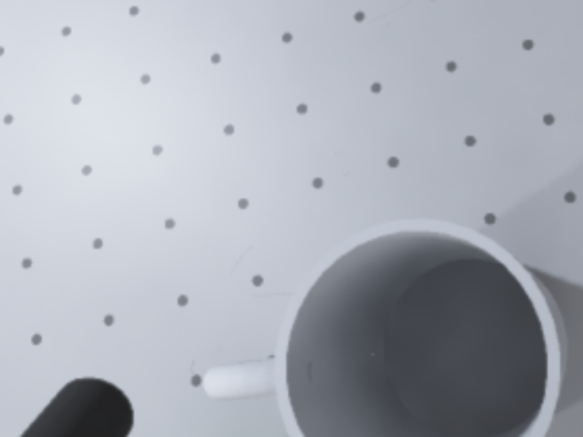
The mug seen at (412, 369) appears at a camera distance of 29 cm.
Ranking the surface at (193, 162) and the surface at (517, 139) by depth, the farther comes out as the surface at (193, 162).
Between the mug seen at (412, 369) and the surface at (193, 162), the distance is 12 cm.
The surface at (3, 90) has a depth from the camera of 37 cm.
